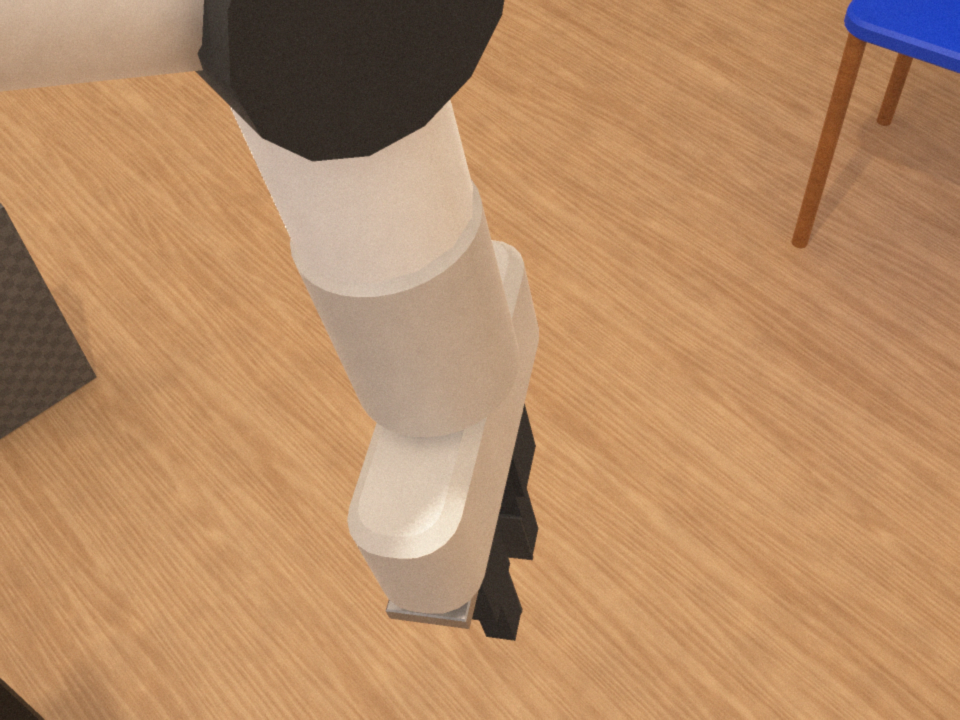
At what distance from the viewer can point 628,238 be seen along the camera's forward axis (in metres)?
1.89

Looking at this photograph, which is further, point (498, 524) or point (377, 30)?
point (498, 524)

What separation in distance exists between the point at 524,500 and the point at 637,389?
4.363 feet

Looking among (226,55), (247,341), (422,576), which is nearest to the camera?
(226,55)

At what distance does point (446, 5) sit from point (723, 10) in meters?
2.27

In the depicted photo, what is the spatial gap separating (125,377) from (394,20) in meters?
1.67

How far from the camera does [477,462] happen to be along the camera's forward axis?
0.925 feet

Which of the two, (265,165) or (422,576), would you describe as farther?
(422,576)

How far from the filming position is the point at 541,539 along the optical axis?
5.039ft

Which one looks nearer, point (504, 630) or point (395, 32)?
point (395, 32)

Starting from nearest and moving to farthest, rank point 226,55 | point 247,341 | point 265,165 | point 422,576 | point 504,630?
1. point 226,55
2. point 265,165
3. point 422,576
4. point 504,630
5. point 247,341

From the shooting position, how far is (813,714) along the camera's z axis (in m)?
1.37

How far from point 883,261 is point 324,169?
5.849 ft

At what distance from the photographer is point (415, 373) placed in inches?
10.14

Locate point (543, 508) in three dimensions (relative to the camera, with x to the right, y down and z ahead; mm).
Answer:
(93, 218, 1567)

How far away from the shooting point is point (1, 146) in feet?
6.92

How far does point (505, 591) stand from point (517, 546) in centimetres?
3.4

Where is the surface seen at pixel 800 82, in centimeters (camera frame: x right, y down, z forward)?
(63.9, -55.3, 213.0)

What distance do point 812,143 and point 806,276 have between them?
1.122 ft

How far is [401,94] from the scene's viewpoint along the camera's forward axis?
0.19m

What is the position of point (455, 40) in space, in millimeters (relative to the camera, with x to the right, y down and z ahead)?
(-4, -58, 193)

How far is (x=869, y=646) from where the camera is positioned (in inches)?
55.92

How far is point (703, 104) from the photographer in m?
2.10
